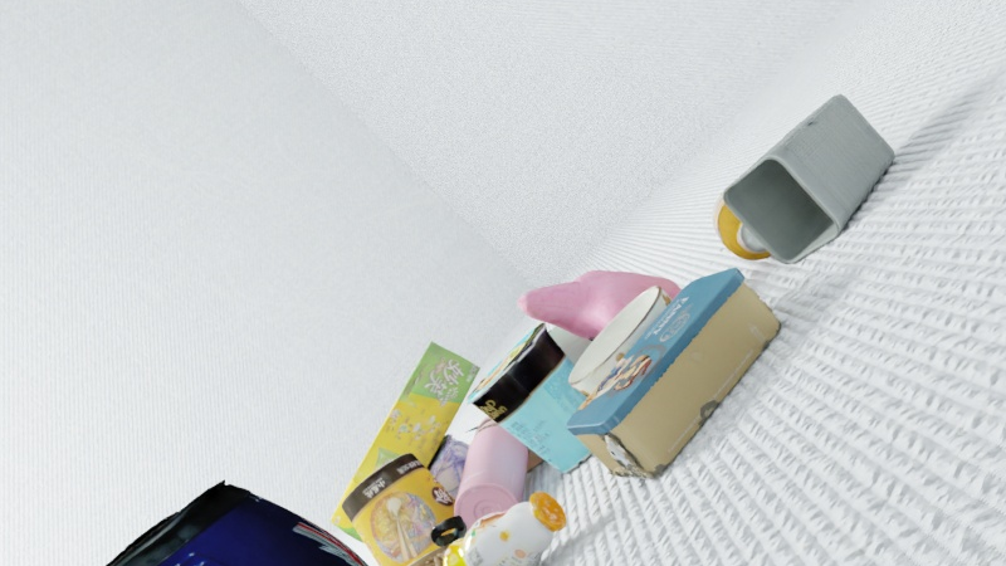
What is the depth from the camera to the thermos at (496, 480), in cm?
119.8
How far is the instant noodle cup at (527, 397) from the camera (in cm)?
112.8
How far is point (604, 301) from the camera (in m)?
1.096
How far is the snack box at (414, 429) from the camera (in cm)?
136.8
